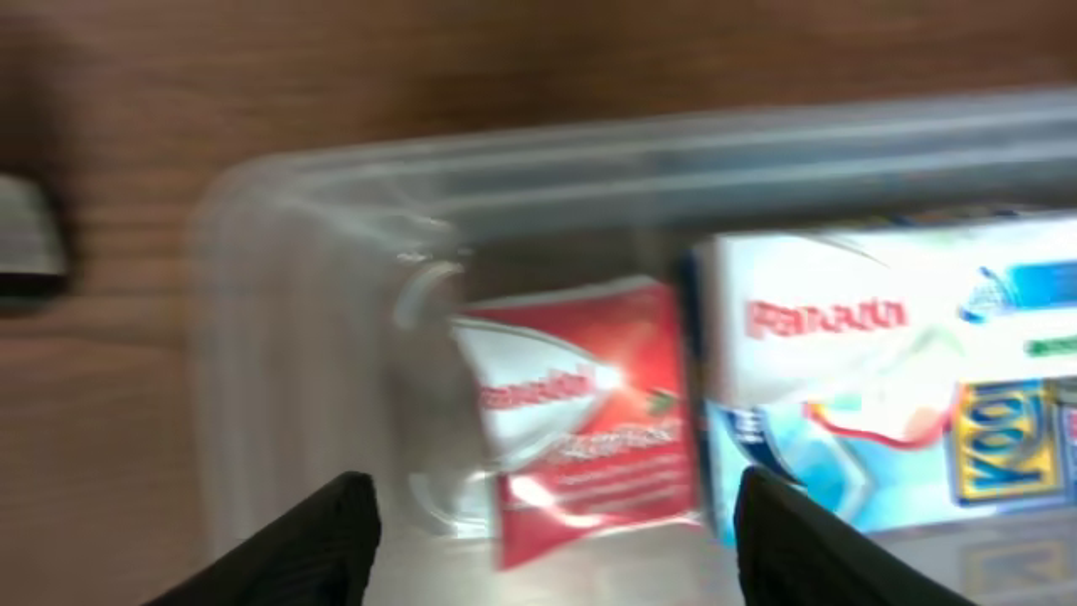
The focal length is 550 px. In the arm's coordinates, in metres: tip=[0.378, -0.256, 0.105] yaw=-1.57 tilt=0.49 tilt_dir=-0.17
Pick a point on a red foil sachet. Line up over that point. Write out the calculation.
Red foil sachet: pixel (579, 413)
Spot straight below the gripper: (519, 422)
Error right in the picture ≈ 0.018 m
Error up in the picture ≈ 0.003 m
Picture right, in the arm's axes = (cos(yaw), sin(yaw)) = (cos(-1.57), sin(-1.57)) = (0.001, -1.000)
Picture up, in the arm's axes = (-sin(yaw), cos(yaw)) = (1.000, 0.001)
Move = error right · picture right + error up · picture up = 0.018 · (0.001, -1.000) + 0.003 · (1.000, 0.001) = (0.003, -0.018) m
Goal = tip + move = (0.378, -0.256) + (0.003, -0.018) = (0.381, -0.274) m
Length of the move = √(0.003² + (-0.018)²) = 0.018 m
Lined up before moving (within 0.02 m)? 0.018 < 0.02, so yes
